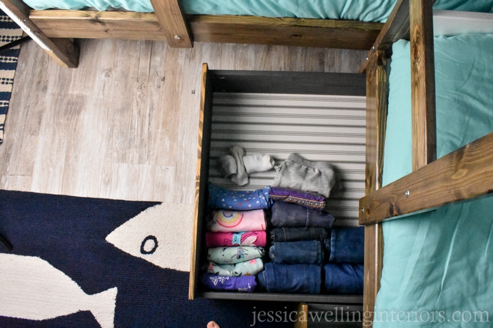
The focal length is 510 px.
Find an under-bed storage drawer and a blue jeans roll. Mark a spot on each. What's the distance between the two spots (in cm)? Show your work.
Under-bed storage drawer: pixel (261, 180), depth ~ 191.7 cm
Blue jeans roll: pixel (298, 216), depth ~ 177.0 cm
Gap in the image plane ~ 17.6 cm
Depth gap = 191.7 - 177.0 = 14.7 cm
Distance = sqrt(gap in the image plane**2 + depth gap**2) = sqrt(17.6**2 + 14.7**2) = 22.9 cm
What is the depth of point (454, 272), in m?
1.35
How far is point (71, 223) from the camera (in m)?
2.00
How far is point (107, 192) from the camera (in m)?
2.03
